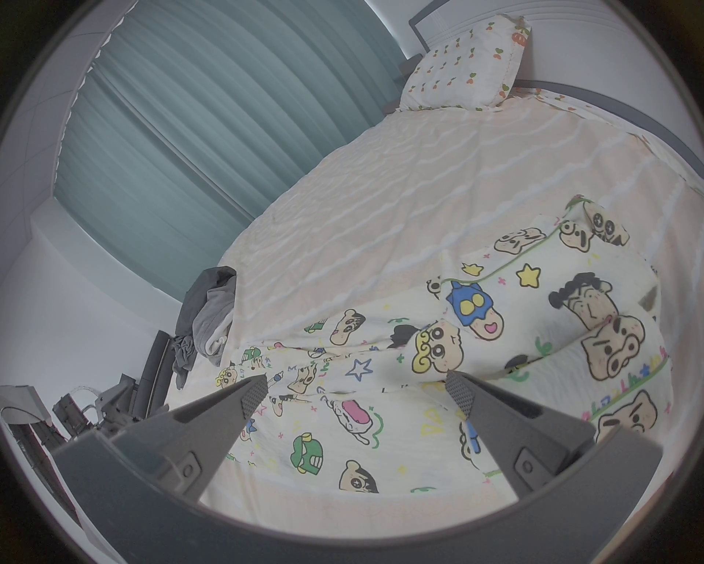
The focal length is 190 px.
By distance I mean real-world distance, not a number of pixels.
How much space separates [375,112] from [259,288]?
144.4cm

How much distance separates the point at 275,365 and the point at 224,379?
0.140 metres

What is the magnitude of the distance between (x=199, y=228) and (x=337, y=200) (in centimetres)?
162.6

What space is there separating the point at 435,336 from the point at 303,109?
1535 millimetres

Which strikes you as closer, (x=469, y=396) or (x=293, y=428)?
(x=469, y=396)

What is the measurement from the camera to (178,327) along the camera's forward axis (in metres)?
0.605

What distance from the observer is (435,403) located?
0.127 metres

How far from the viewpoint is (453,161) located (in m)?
0.291

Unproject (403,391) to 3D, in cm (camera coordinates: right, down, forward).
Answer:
(4.4, 9.2, 14.4)

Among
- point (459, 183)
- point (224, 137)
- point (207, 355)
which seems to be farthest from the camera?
point (224, 137)

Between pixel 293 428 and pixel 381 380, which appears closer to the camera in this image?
pixel 381 380

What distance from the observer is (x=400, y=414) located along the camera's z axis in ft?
0.449

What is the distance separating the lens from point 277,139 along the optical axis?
1.098 m

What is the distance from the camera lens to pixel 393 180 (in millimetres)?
378

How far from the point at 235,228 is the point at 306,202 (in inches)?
46.57

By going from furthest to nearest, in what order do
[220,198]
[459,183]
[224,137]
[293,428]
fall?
[220,198]
[224,137]
[459,183]
[293,428]

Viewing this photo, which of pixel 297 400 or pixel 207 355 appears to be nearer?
pixel 297 400

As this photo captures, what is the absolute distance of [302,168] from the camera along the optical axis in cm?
128.2

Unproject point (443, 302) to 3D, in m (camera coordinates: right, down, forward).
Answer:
(0.080, 0.017, 0.154)

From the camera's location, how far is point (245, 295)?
52.1 cm

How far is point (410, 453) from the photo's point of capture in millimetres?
116

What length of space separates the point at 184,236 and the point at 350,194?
1.817 metres

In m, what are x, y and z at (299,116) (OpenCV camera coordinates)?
(-0.359, -1.134, 1.020)
